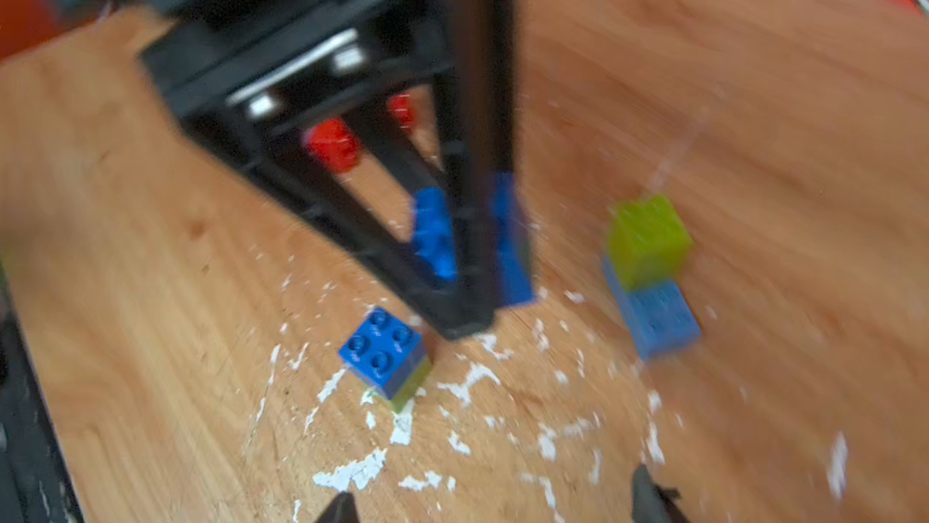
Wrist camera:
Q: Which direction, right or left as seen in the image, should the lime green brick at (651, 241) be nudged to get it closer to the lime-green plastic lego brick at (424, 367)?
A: left
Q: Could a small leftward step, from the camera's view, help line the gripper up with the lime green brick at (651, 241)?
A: no
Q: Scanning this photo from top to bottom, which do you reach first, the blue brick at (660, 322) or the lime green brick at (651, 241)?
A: the lime green brick
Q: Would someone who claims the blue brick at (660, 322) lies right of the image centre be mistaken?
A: no
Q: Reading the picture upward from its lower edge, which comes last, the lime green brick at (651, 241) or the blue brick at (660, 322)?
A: the lime green brick
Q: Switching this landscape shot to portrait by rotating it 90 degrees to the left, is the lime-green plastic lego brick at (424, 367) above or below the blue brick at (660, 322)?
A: below
